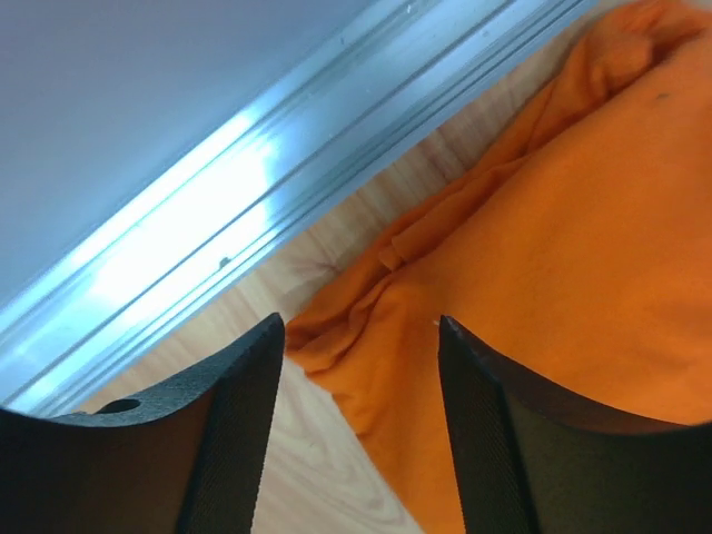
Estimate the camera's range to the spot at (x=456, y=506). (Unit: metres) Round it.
0.19 metres

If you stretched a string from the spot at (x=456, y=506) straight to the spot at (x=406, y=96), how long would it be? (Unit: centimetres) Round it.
18 centimetres

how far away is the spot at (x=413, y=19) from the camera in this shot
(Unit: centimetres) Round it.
17 centimetres

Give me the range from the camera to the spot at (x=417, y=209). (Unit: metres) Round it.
0.19 metres

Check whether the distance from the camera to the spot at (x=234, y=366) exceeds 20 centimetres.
no

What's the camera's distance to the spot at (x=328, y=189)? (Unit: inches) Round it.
7 inches

